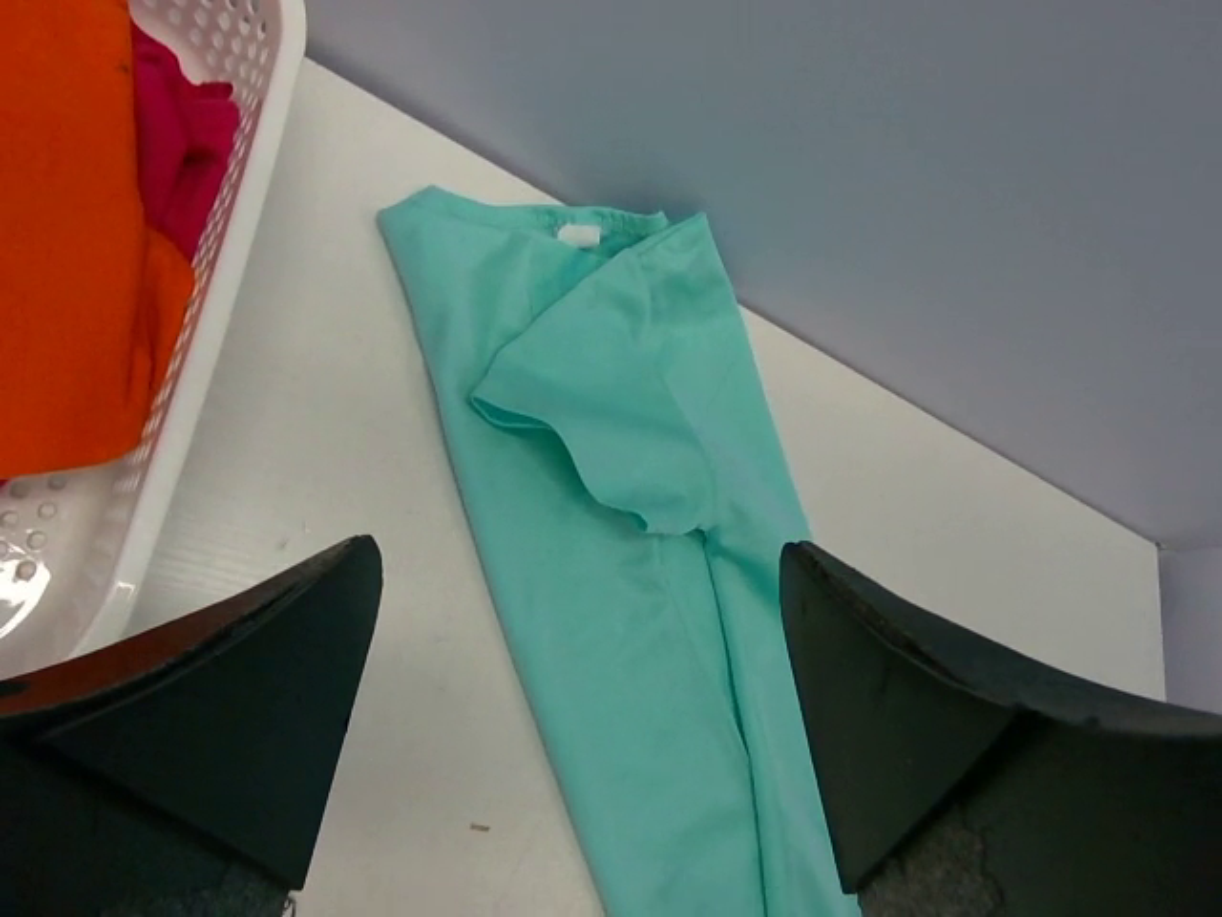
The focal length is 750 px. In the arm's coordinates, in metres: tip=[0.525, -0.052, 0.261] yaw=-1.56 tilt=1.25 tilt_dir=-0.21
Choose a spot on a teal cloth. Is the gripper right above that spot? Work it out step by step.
Teal cloth: pixel (625, 486)
Going straight down, the gripper lands at: (319, 629)
Error right in the image ≈ 0.151 m
Error up in the image ≈ 0.086 m
Image right, in the arm's axes = (cos(yaw), sin(yaw)) = (cos(-1.56), sin(-1.56)) = (0.011, -1.000)
Image up, in the arm's axes = (-sin(yaw), cos(yaw)) = (1.000, 0.011)
Move = error right × image right + error up × image up = 0.151 × (0.011, -1.000) + 0.086 × (1.000, 0.011) = (0.088, -0.150) m
Target = tip + move = (0.525, -0.052) + (0.088, -0.150) = (0.613, -0.202) m
Distance to move = √(0.088² + (-0.150)²) = 0.174 m
Lined up (within 0.02 m)? 0.174 ≥ 0.02, so no
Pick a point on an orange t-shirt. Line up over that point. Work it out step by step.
Orange t-shirt: pixel (96, 291)
Going straight down, the gripper lands at: (319, 629)
Error right in the image ≈ -0.105 m
Error up in the image ≈ 0.110 m
Image right, in the arm's axes = (cos(yaw), sin(yaw)) = (cos(-1.56), sin(-1.56)) = (0.011, -1.000)
Image up, in the arm's axes = (-sin(yaw), cos(yaw)) = (1.000, 0.011)
Move = error right × image right + error up × image up = -0.105 × (0.011, -1.000) + 0.110 × (1.000, 0.011) = (0.109, 0.106) m
Target = tip + move = (0.525, -0.052) + (0.109, 0.106) = (0.634, 0.054) m
Distance to move = √(0.109² + 0.106²) = 0.152 m
Lined up already (within 0.02 m)? 0.152 ≥ 0.02, so no
